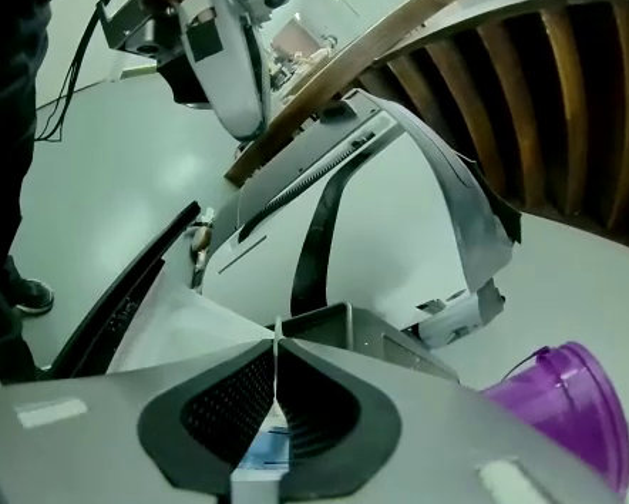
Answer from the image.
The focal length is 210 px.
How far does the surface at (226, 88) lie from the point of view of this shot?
9.9 cm.
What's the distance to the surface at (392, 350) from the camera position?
21.3 cm.
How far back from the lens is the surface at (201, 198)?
121.0 cm.
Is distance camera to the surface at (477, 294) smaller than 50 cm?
No.
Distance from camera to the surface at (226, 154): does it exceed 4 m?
No.
